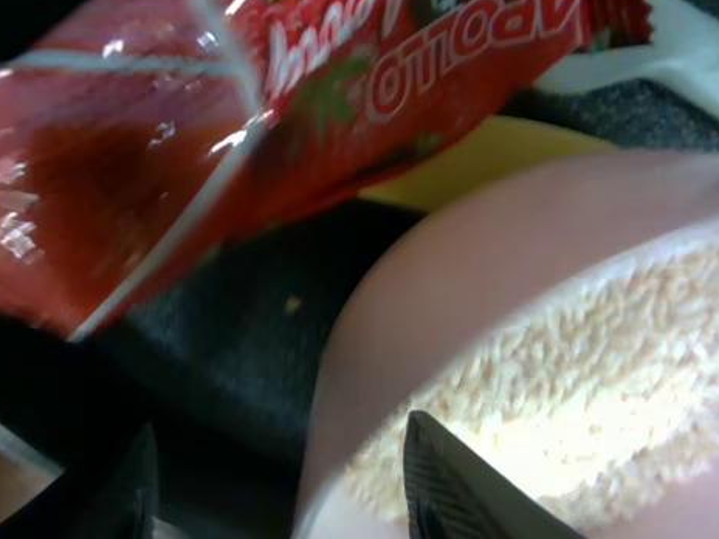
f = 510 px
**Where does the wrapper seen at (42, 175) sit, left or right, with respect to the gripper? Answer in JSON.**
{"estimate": "left"}

